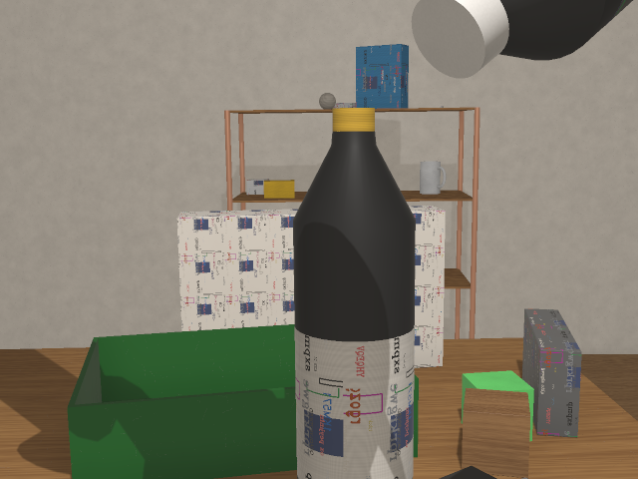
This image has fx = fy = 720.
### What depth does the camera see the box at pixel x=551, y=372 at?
68.3 cm

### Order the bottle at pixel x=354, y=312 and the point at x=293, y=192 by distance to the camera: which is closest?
the bottle at pixel x=354, y=312

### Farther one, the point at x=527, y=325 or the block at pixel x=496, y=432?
the point at x=527, y=325

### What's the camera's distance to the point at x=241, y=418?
61.5 cm

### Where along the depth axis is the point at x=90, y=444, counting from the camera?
59.2 cm

